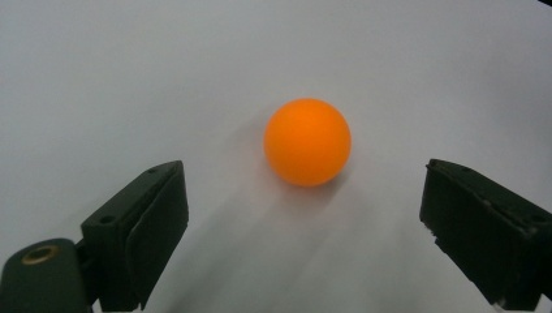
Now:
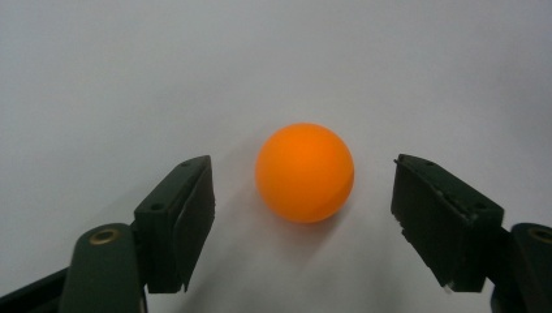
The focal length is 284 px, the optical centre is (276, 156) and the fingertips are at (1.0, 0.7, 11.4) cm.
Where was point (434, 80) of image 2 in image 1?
[427, 70]
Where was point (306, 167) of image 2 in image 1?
[309, 136]
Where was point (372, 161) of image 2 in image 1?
[369, 140]
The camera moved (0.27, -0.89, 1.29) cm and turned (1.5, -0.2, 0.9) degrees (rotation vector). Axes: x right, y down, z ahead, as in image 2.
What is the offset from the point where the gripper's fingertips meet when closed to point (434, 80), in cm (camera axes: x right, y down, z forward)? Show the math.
In image 1: (427, 70)
Lens distortion: small
Without the rotation = (427, 70) rotated by (-1.5, 0.2, -0.9) degrees = (426, 76)
Disparity in x = 426 - 434 = -8 px, too small to triangulate
Depth: about 19.2 cm
Right of the camera = (x - centre x) * depth / focal length = (434 - 276) * 19.2 / 284 = 10.7 cm
Down from the camera = (y - centre y) * depth / focal length = (80 - 156) * 19.2 / 284 = -5.1 cm
Offset = (right, down, depth) - fingertips = (10.7, -5.1, 19.2) - (1.0, 0.7, 11.4) = (9.7, -5.8, 7.8) cm
Between the fingers? no
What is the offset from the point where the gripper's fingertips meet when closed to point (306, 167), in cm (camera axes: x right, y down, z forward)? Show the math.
In image 1: (309, 136)
Lens distortion: small
Without the rotation = (309, 136) rotated by (-1.5, 0.2, -0.9) degrees = (310, 143)
Disparity in y = 143 - 167 = -24 px
Pixels from centre = 143 - 156 = -13 px
Depth = (focal length * move down - pixels from centre * move ahead) / disparity = (284 * (-0.89) - (-13) * 1.29) / (-24) = (-252.76 - (-16.77)) / (-24) = -235.99 / (-24) = 9.8 cm
Right of the camera = (x - centre x) * depth / focal length = (306 - 276) * 9.8 / 284 = 1.0 cm
Down from the camera = (y - centre y) * depth / focal length = (167 - 156) * 9.8 / 284 = 0.4 cm
Offset = (right, down, depth) - fingertips = (1.0, 0.4, 9.8) - (1.0, 0.7, 11.4) = (0.0, -0.3, -1.6) cm
Between the fingers? yes
